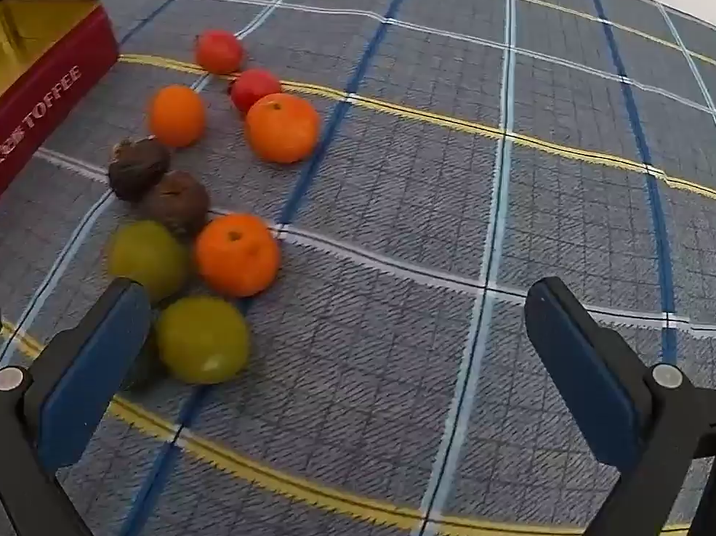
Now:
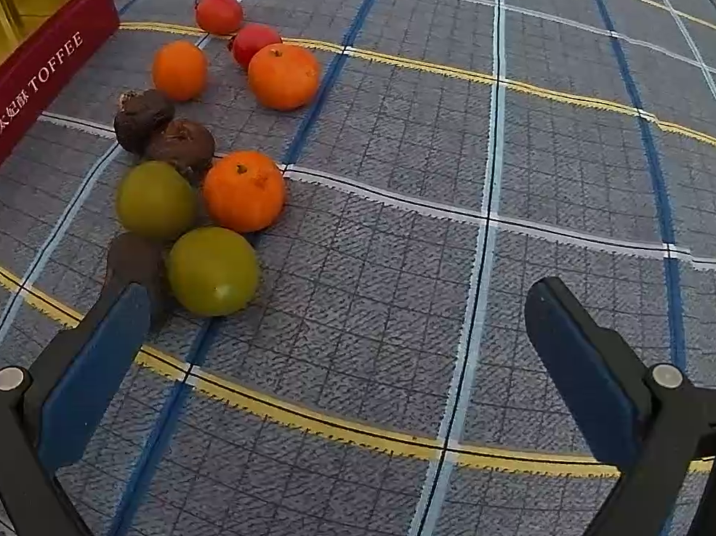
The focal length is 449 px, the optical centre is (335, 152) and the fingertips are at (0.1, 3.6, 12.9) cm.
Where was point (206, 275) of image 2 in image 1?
[196, 343]
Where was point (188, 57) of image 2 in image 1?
[185, 103]
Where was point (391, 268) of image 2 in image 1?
[383, 339]
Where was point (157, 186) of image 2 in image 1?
[149, 246]
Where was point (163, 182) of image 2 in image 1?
[155, 243]
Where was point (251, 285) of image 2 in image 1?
[241, 354]
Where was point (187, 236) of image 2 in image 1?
[178, 301]
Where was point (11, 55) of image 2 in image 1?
[9, 86]
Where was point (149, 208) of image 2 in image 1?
[140, 268]
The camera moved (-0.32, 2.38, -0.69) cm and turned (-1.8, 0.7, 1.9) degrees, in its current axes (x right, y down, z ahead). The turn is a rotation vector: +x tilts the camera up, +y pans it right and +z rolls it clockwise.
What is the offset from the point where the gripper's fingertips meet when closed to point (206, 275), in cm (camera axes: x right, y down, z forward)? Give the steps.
Match in image 1: (196, 343)
Lens distortion: too large to triangulate
Depth ≈ 15.9 cm
Right of the camera ≈ -4.8 cm
Down from the camera ≈ 4.6 cm
Offset = (right, down, depth) - fingertips = (-4.8, 4.6, 15.9) - (0.1, 3.6, 12.9) = (-4.9, 1.0, 3.0) cm
Between the fingers? no
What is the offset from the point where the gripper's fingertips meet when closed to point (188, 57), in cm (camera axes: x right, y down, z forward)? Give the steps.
Match in image 1: (185, 103)
Lens distortion: too large to triangulate
Depth ≈ 25.2 cm
Right of the camera ≈ -8.7 cm
Down from the camera ≈ -5.7 cm
Offset = (right, down, depth) - fingertips = (-8.7, -5.7, 25.2) - (0.1, 3.6, 12.9) = (-8.8, -9.3, 12.3) cm
Between the fingers? no
